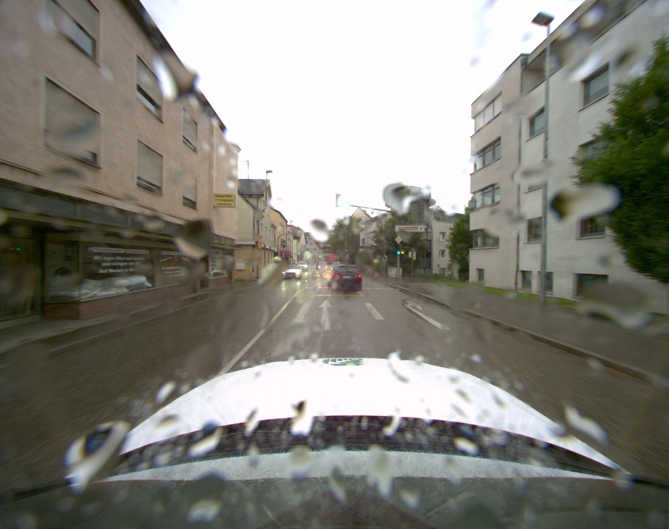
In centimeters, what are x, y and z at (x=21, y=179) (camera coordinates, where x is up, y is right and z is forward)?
(158, -610, 481)

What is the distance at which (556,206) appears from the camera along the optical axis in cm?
1258

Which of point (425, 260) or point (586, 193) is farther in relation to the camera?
point (425, 260)

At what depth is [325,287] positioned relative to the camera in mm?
15978

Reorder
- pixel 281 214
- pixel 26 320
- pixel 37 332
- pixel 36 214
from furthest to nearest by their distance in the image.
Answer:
pixel 281 214, pixel 26 320, pixel 37 332, pixel 36 214

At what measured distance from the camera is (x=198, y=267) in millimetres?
12485

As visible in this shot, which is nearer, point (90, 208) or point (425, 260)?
point (90, 208)

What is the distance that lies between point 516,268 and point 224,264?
1835 cm

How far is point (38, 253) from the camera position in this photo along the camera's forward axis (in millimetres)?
7299

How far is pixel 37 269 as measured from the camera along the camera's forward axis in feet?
20.1

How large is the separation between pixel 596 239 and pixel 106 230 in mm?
17589

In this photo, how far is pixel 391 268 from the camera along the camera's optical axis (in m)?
38.4

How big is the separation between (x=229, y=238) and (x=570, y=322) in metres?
17.1

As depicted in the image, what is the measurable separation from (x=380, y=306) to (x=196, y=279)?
30.0 feet

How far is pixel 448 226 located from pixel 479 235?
2824 centimetres

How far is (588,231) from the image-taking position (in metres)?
11.6

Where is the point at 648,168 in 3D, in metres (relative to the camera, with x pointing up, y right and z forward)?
(2.29, 7.63, 6.17)

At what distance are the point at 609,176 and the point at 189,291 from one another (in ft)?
52.6

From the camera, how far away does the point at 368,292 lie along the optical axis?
13378 millimetres

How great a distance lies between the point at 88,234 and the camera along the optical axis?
6660 millimetres

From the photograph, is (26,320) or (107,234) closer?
(26,320)

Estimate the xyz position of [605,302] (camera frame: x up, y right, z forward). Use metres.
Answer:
(-1.62, 11.10, 10.44)

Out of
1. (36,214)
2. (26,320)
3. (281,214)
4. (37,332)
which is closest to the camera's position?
(36,214)
